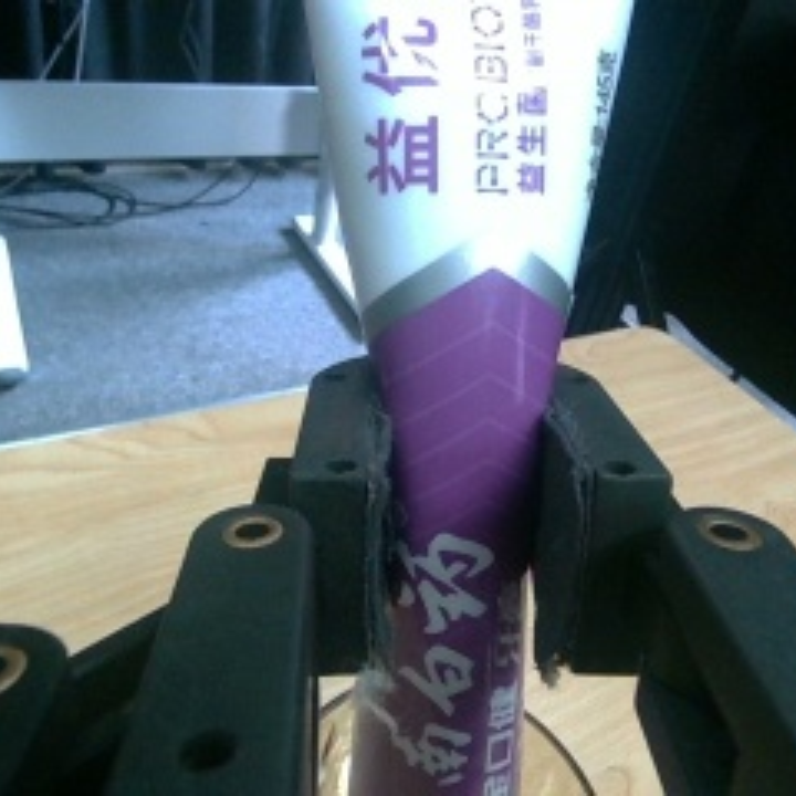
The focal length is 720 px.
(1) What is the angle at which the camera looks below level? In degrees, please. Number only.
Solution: 37
